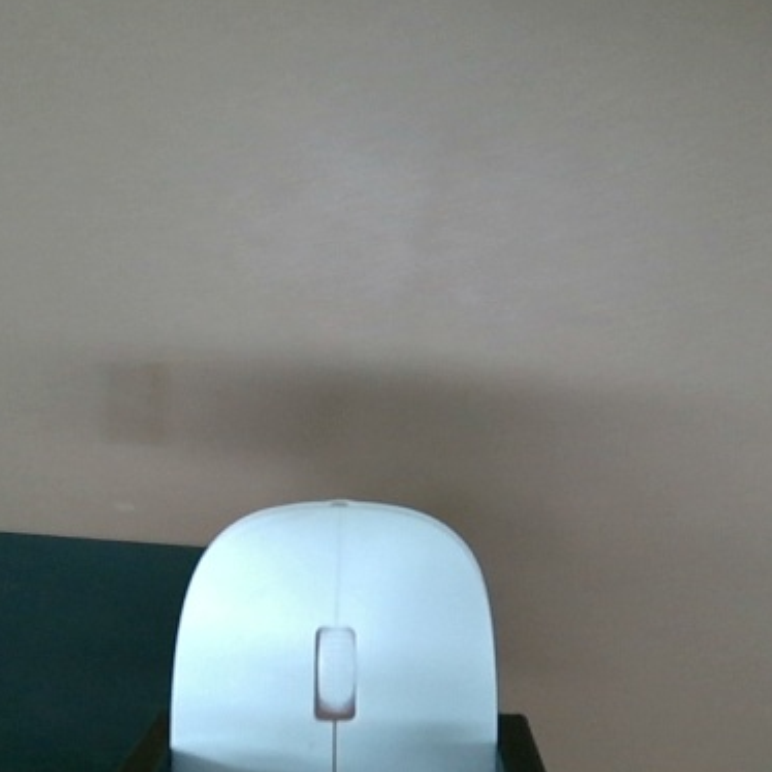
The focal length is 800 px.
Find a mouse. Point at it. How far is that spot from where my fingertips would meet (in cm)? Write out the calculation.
Where the fingertips would meet: pixel (338, 753), depth ≈ 16.4 cm
Mouse: pixel (333, 678), depth ≈ 13.7 cm
Ahead = object depth − fingertip depth = 13.7 − 16.4 = -2.7 cm
Right of the fingertips ≈ 0.1 cm
Down from the fingertips ≈ -2.3 cm
Total distance = √(ahead² + right² + down²) = √((-2.7)² + 0.1² + (-2.3)²) = 3.5 cm
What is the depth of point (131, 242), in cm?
27.4
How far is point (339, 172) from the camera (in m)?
0.269
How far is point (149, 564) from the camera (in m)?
0.292
